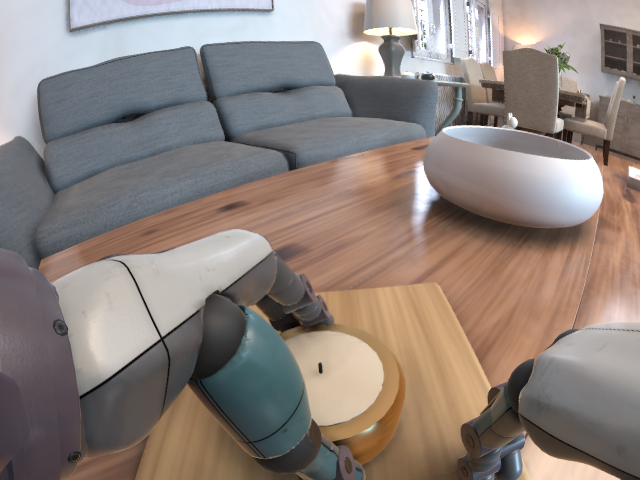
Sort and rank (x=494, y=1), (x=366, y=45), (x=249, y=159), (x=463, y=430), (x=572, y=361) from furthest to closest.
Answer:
1. (x=494, y=1)
2. (x=366, y=45)
3. (x=249, y=159)
4. (x=463, y=430)
5. (x=572, y=361)

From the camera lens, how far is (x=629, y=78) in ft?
8.753

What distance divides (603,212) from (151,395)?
84.2 cm

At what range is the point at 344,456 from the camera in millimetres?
129

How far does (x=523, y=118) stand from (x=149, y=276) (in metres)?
2.898

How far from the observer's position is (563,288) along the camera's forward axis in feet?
1.058

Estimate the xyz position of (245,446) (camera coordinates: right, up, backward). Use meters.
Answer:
(-0.027, -0.075, -0.095)

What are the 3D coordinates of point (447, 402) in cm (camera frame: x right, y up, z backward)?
(9.8, -12.4, -20.3)

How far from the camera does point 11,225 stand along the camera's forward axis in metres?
0.566

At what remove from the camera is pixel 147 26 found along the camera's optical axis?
1.316 meters

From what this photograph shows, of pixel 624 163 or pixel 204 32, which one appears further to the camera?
pixel 624 163

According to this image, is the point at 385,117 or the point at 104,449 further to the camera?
the point at 385,117

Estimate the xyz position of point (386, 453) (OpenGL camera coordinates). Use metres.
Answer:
(0.045, -0.144, -0.174)

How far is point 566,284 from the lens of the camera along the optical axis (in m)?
0.328

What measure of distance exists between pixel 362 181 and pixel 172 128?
102.1 cm

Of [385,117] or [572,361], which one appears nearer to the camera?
[572,361]

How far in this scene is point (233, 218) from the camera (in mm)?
592

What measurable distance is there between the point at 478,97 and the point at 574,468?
3983mm

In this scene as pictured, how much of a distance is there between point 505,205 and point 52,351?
516mm

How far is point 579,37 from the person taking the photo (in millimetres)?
3092

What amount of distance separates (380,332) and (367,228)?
25.7 cm

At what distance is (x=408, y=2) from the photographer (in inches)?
74.27

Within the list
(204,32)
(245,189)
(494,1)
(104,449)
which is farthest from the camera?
(494,1)
